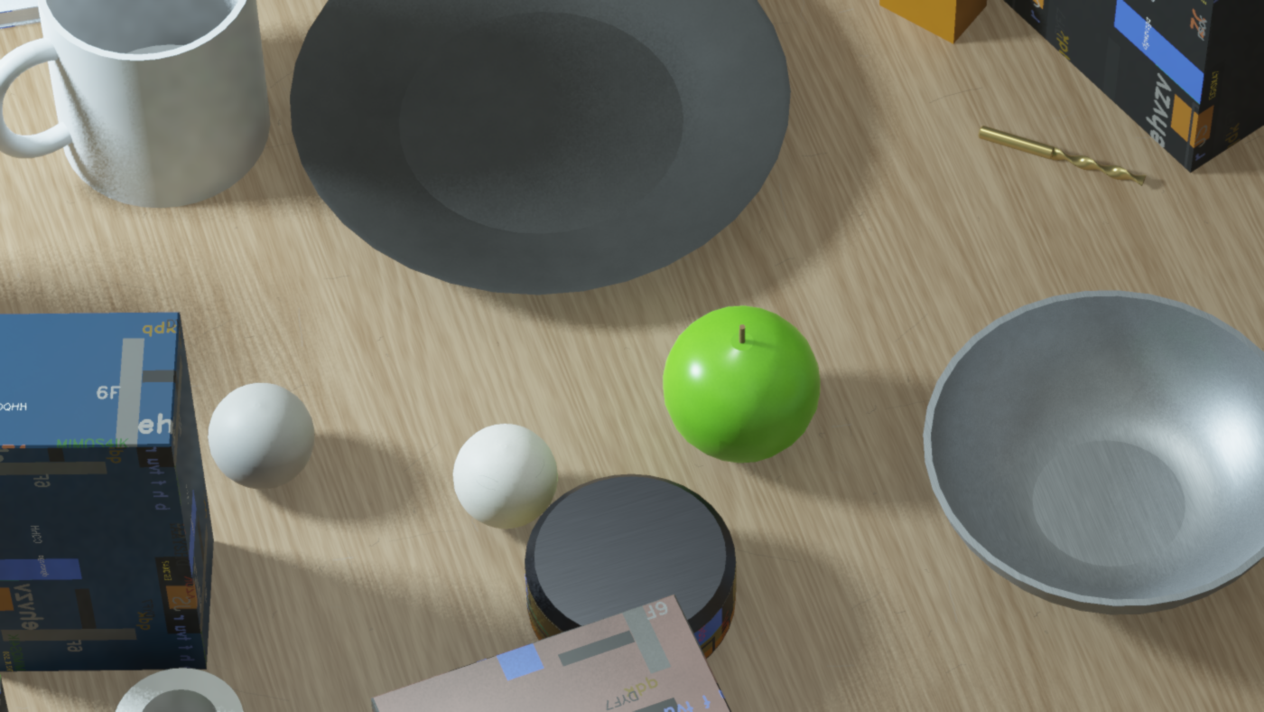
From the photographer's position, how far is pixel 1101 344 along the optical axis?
1.97 m

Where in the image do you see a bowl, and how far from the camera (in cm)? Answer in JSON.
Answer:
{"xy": [1104, 451], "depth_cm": 196.1}

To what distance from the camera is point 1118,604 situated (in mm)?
1867

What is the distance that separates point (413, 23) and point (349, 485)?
242 mm

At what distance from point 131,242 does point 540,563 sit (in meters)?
0.26

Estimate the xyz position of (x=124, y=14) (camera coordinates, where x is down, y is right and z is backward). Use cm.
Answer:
(-14.9, -22.3, -207.4)

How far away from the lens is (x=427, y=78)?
208.4cm

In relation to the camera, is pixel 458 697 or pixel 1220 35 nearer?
pixel 458 697

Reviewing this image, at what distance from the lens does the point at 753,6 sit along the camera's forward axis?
6.830 ft

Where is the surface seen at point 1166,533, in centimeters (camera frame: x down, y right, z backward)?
(7.3, 21.9, -193.7)

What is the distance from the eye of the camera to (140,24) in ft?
6.83

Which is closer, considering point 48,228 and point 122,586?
point 122,586

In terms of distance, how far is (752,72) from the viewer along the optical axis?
2.07m

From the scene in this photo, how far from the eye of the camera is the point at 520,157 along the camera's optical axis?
6.748ft

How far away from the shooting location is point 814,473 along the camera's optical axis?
1962mm

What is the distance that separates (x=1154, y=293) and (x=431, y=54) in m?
0.34

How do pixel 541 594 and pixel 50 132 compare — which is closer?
pixel 541 594

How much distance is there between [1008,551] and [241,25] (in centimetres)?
39.1
